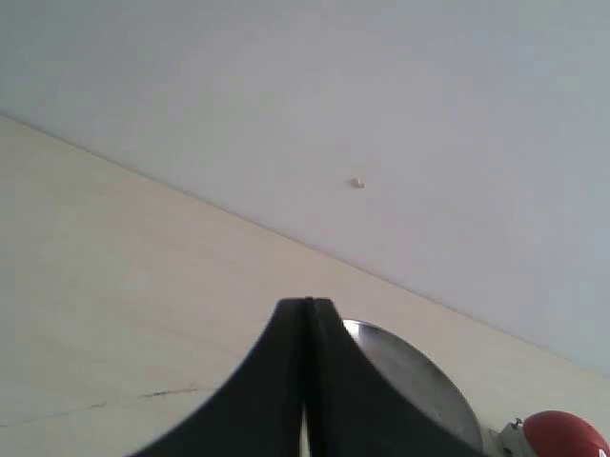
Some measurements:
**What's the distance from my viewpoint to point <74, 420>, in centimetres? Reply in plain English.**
The z-distance from the camera to point <74, 420> is 31.8 centimetres.

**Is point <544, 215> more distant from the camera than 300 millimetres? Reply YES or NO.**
YES.

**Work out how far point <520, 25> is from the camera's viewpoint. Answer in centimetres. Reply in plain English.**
From the viewpoint of this photo, point <520, 25> is 58.3 centimetres away.

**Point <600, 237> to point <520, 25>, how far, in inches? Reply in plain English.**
As the crow flies, point <600, 237> to point <520, 25> is 13.6 inches.

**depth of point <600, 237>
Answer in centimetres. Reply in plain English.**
Point <600, 237> appears at a camera distance of 70.7 centimetres.

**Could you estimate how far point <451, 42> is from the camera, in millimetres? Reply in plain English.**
Relative to the camera, point <451, 42> sits at a depth of 591 millimetres.

